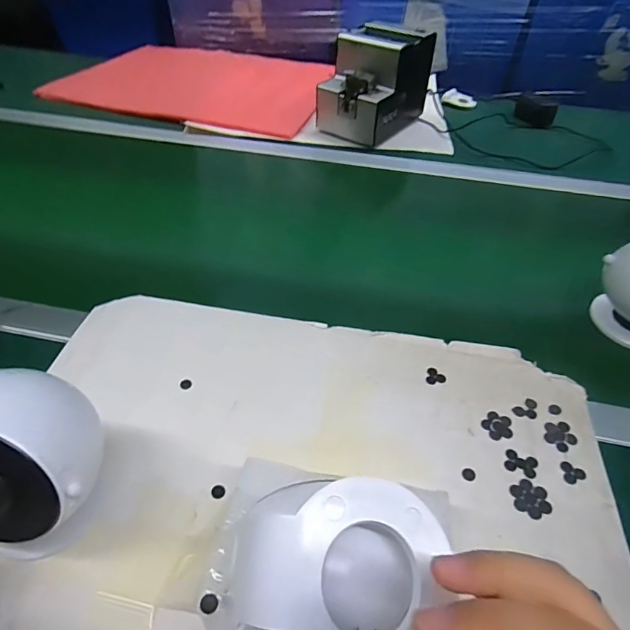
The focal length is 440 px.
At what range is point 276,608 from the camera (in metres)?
0.18

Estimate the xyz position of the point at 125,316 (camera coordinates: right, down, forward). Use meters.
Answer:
(-0.195, 0.002, 0.447)

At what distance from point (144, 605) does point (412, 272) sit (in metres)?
1.05

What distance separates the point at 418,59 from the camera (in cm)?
74.2

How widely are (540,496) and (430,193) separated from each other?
916 millimetres

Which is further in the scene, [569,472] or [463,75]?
[463,75]

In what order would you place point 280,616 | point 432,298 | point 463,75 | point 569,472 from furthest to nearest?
point 432,298
point 463,75
point 569,472
point 280,616

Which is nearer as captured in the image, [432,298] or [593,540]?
[593,540]

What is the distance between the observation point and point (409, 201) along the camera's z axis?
1143mm

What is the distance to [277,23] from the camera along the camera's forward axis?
102.6 cm

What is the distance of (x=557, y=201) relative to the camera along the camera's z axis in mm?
1037

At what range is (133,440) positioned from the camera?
1.181ft

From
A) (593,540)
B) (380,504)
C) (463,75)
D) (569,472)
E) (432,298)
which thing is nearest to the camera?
(380,504)

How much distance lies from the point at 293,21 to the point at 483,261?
748 mm

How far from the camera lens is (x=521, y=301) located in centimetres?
113.7

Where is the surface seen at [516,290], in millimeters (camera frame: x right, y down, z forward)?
(524, -64, 1135)

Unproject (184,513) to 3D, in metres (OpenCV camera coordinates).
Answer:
(-0.097, 0.147, 0.323)

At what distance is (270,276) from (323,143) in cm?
50.9

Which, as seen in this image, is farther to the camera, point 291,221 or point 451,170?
point 291,221

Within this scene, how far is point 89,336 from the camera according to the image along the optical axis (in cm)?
43.7

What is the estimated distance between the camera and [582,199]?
1007 mm

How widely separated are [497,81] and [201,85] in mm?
703

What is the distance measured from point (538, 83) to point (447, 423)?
96.7 cm
